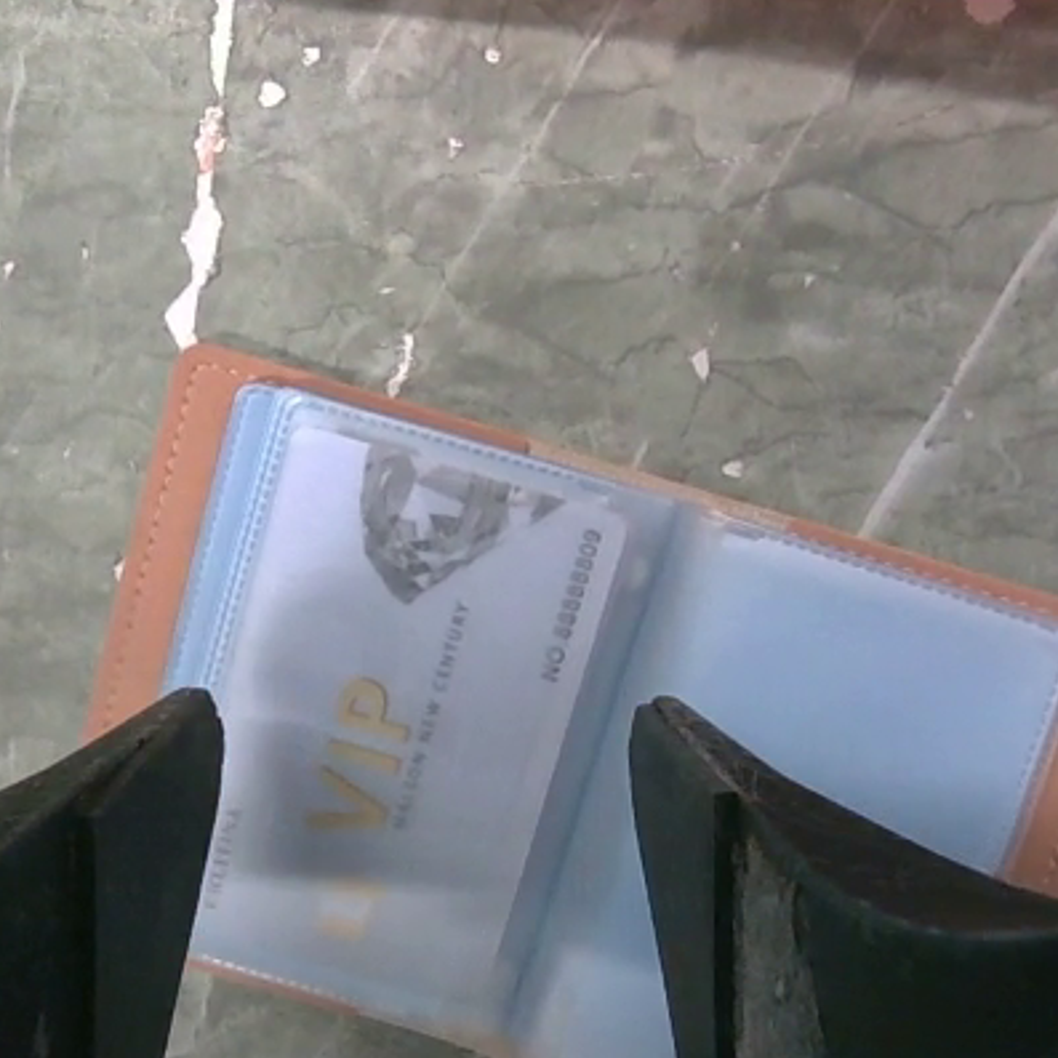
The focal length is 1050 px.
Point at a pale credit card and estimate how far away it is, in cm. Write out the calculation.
Pixel: (419, 606)
Edge pixels: (317, 990), (457, 445)
Apparent span = √((457 − 317)² + (990 − 445)²) = 563 px
Real span ≈ 9.3 cm
Depth = focal length × real span / apparent span = 1050 × 9.3 / 563 = 17.3 cm
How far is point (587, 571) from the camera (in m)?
0.161
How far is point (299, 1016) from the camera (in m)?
0.188
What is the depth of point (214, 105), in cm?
16.8
